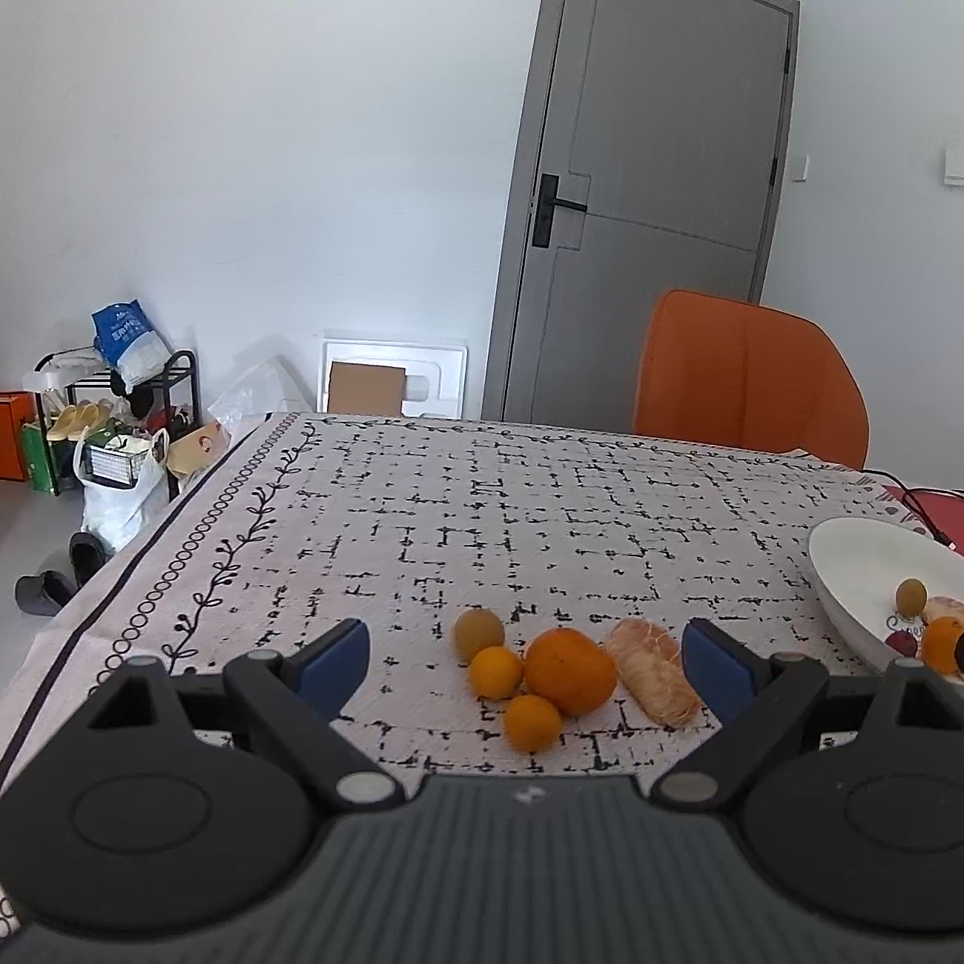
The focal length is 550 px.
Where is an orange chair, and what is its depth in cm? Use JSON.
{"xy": [750, 379], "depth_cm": 87.1}
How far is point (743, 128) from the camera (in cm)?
143.7
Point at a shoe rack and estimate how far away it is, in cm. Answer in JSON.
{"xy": [119, 416], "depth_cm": 145.0}
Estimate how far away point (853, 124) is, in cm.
110.6
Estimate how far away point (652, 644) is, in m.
0.271
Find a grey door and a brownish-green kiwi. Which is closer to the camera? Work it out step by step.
Grey door: at (653, 208), depth ~ 155.3 cm
Brownish-green kiwi: at (480, 635), depth ~ 26.2 cm
Depths: 26.2 < 155.3
Answer: brownish-green kiwi
